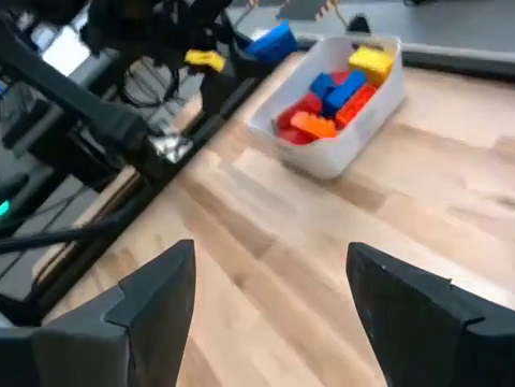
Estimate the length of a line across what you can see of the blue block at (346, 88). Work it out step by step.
Physical size ~ 7.7 cm
Opposite edges: (323, 113), (362, 73)
Apparent size = sqrt((362 - 323)**2 + (113 - 73)**2) = 56 px
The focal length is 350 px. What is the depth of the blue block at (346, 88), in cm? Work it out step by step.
Depth = focal length * physical size / apparent size = 350 * 7.7 / 56 = 48.1 cm
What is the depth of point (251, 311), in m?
0.431
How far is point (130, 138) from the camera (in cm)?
60.4
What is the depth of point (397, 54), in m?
0.439
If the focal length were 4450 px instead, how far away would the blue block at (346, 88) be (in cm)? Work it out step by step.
Depth = focal length * physical size / apparent size = 4450 * 7.7 / 56 = 611.9 cm
